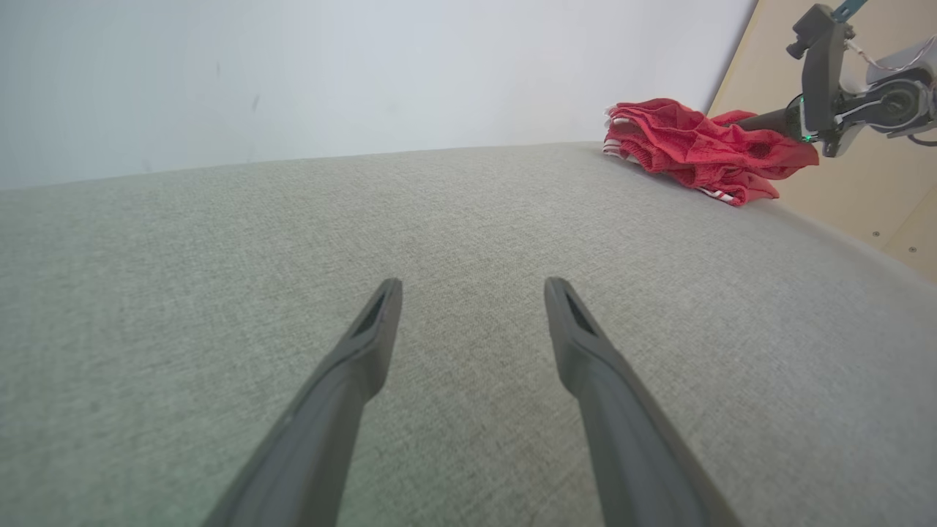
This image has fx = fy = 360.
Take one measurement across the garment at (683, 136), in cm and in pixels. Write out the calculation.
True size ≈ 18.3 cm
Opposite edges: (612, 108), (787, 177)
Size in the image = √((787 − 612)² + (177 − 108)²) = 188 px
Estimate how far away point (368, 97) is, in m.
0.46
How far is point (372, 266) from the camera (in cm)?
15.0
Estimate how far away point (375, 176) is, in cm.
25.0
